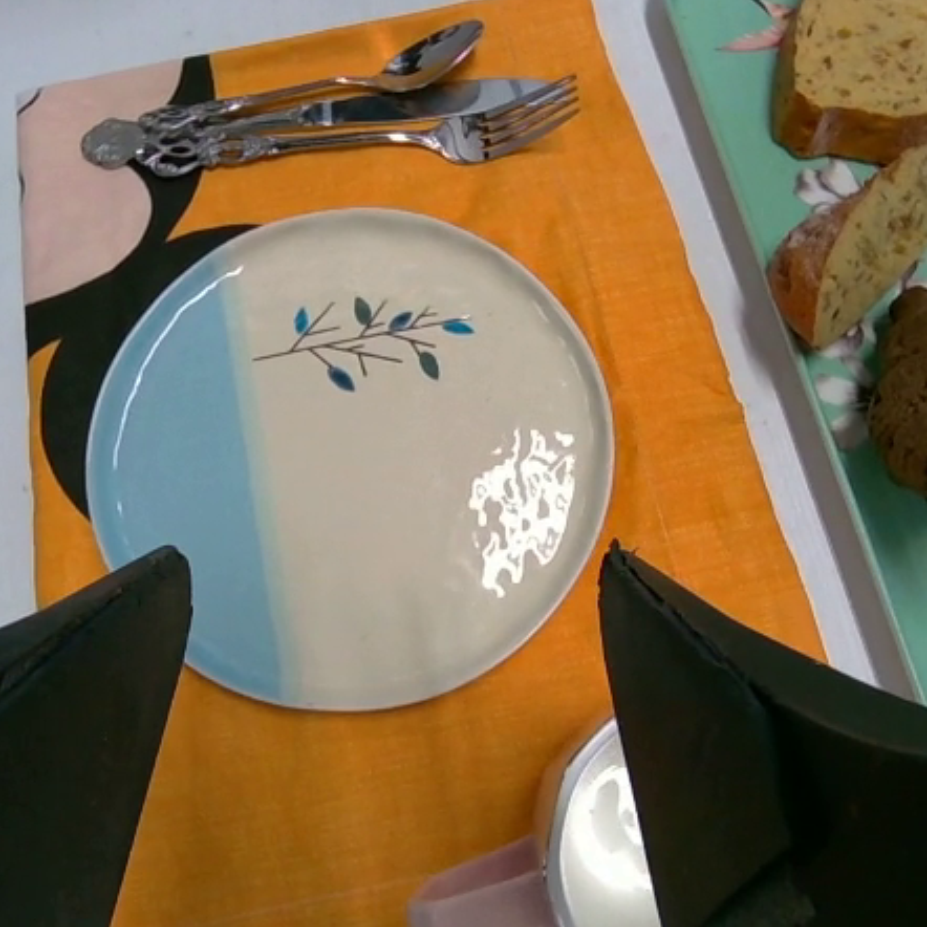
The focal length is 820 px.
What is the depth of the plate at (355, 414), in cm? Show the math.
Real size ≈ 20.8 cm
Edges: (196, 264), (510, 651)
Size in the image = √((510 − 196)² + (651 − 264)²) = 498 px
Distance from the camera = focal length × real size / size in the image = 820 × 20.8 / 498 = 34.2 cm
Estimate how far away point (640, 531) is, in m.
0.32
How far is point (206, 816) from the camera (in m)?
0.29
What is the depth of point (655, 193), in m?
0.36
